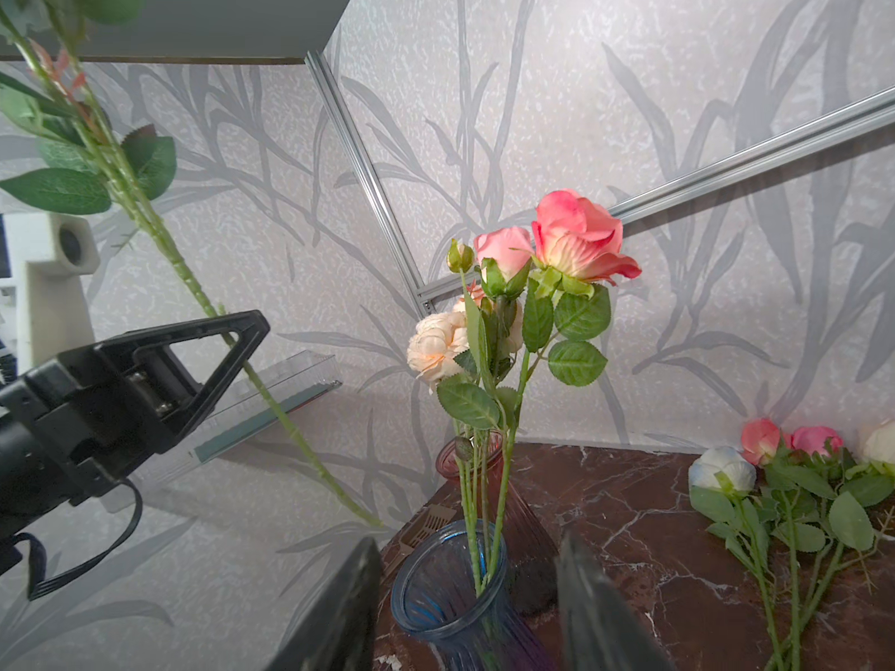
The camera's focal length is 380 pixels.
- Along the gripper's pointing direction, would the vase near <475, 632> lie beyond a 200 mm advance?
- No
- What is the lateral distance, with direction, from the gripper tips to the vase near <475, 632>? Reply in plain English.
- I'd say 11 mm to the right.
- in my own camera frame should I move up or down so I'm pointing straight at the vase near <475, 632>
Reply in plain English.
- Head down to aim at the vase near <475, 632>.
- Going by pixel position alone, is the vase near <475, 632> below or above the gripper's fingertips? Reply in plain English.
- In the 2D image, the vase near <475, 632> is below the gripper's fingertips.
